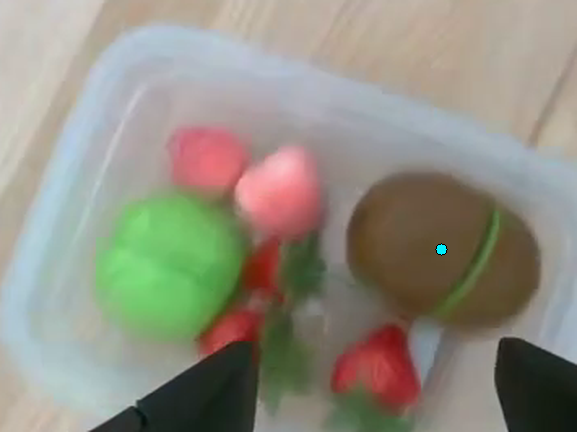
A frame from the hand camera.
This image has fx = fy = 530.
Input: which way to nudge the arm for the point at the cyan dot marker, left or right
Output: right
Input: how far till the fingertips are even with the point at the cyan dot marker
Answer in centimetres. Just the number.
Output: 5.5
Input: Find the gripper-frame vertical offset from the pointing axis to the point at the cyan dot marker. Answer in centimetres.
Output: 0.9 up
